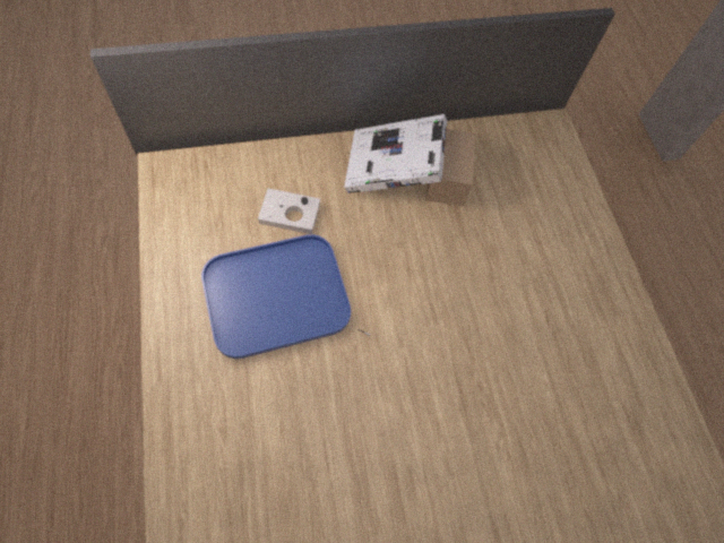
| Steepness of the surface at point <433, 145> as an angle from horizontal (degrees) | 26 |
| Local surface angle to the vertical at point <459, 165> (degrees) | 90 |
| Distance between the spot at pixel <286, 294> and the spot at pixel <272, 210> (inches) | 7 |
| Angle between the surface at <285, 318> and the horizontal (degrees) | 0 |
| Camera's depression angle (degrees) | 63 |
